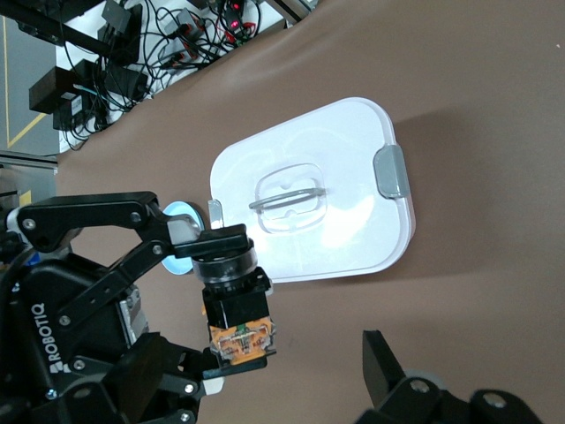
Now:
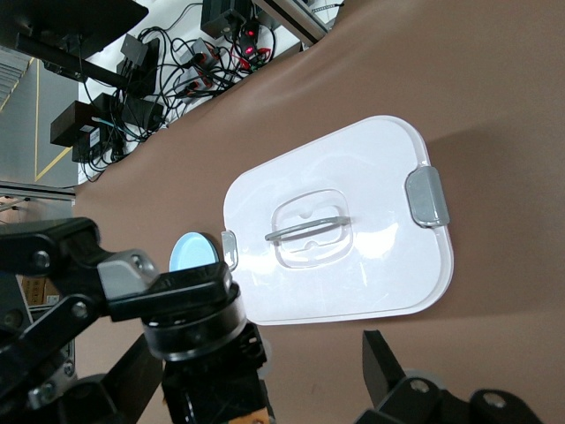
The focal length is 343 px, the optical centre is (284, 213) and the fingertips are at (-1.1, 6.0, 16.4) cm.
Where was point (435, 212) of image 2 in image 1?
[397, 185]
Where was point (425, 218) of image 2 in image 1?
[388, 191]
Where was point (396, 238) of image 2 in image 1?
[364, 207]
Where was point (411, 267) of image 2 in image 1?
[375, 232]
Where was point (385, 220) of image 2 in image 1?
[355, 192]
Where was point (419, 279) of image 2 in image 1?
[382, 243]
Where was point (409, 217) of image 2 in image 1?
[375, 190]
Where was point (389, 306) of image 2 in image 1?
[356, 265]
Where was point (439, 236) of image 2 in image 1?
[400, 206]
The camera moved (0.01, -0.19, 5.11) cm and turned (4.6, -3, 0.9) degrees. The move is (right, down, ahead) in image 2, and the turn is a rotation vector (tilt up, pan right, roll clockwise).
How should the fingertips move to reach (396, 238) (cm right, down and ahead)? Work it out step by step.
Match in image 1: (364, 207)
Lens distortion: small
With the camera's turn undone = (364, 207) rotated by (-4.6, 3, -0.9) degrees = (383, 233)
Shift in x = 383 − 396 = -13 px
Pixels from centre = 383 − 284 = 99 px
Depth = (focal length × move right − pixels from centre × move ahead) / shift = (343 × 0.01 − 99 × 5.11) / (-13) = (3.43 − 505.89) / (-13) = -502.46 / (-13) = 38.7 cm
Right of the camera = (x − centre x) × depth / focal length = (396 − 284) × 38.7 / 343 = 12.6 cm
Down from the camera = (y − centre y) × depth / focal length = (238 − 213) × 38.7 / 343 = 2.8 cm
From the fingertips = (right, down, depth) − fingertips = (12.6, 2.8, 38.7) − (-1.1, 6.0, 16.4) = (13.7, -3.2, 22.3) cm
Is that point where the fingertips would close? no
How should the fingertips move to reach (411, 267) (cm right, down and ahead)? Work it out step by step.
Match in image 1: (375, 232)
Lens distortion: small, but the shift is too small to rely on once the turn is undone
Depth ≈ 36.9 cm
Right of the camera = (x − centre x) × depth / focal length = (411 − 284) × 36.9 / 343 = 13.7 cm
Down from the camera = (y − centre y) × depth / focal length = (267 − 213) × 36.9 / 343 = 5.8 cm
From the fingertips = (right, down, depth) − fingertips = (13.7, 5.8, 36.9) − (-1.1, 6.0, 16.4) = (14.8, -0.2, 20.5) cm
Is that point where the fingertips would close? no
